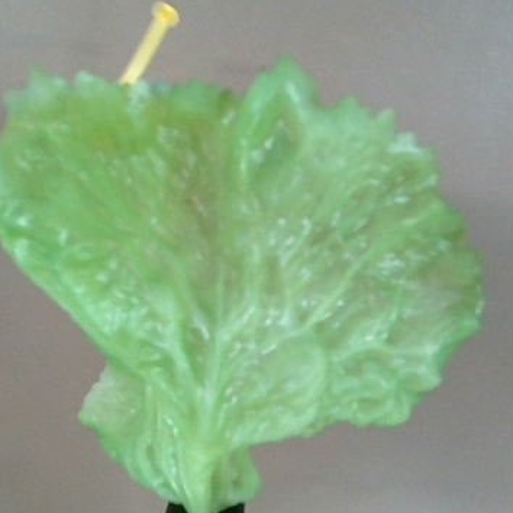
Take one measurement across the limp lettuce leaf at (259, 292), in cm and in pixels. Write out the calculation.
Physical size ≈ 8.9 cm
Opposite edges: (130, 85), (340, 420)
Apparent size = √((340 − 130)² + (420 − 85)²) = 395 px
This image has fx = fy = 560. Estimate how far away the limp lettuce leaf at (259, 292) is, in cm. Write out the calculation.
Distance from the camera = focal length × physical size / apparent size = 560 × 8.9 / 395 = 12.6 cm
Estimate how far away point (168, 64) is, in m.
0.43
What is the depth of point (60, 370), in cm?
54.2
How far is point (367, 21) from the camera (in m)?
0.43
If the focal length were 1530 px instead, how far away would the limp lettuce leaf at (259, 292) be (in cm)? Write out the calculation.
Distance from the camera = focal length × physical size / apparent size = 1530 × 8.9 / 395 = 34.5 cm
